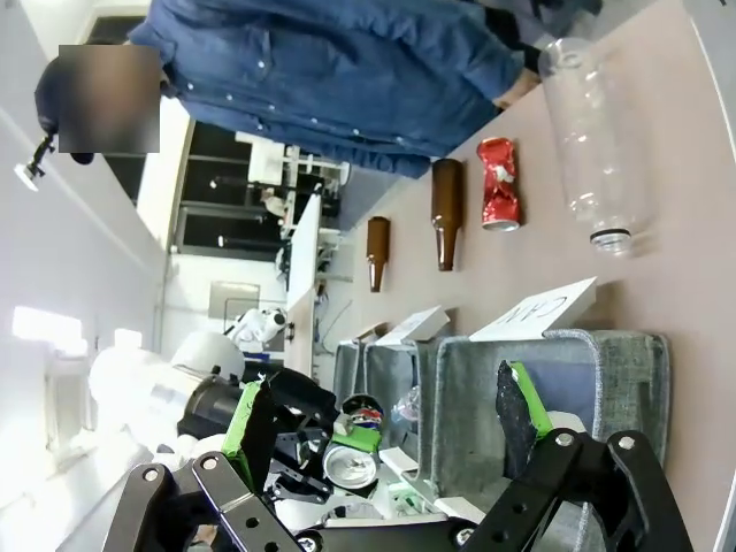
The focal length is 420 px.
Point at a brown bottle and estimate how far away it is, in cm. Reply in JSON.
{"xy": [449, 186], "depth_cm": 69.2}
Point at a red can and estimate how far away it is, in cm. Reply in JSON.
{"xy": [501, 213], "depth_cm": 52.6}
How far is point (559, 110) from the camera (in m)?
0.414
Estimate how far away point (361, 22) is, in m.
0.581
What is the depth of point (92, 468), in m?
2.472
